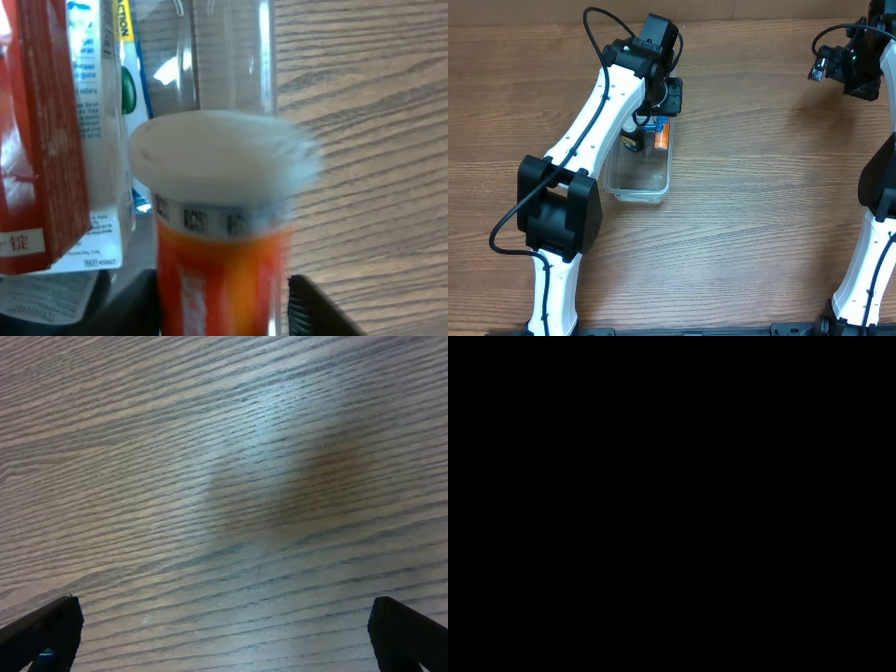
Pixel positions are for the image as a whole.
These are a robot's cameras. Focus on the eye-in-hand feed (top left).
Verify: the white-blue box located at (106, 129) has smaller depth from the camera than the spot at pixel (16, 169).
Nope

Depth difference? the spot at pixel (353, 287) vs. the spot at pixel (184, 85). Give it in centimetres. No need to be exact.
4

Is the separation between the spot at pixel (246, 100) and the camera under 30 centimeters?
Yep

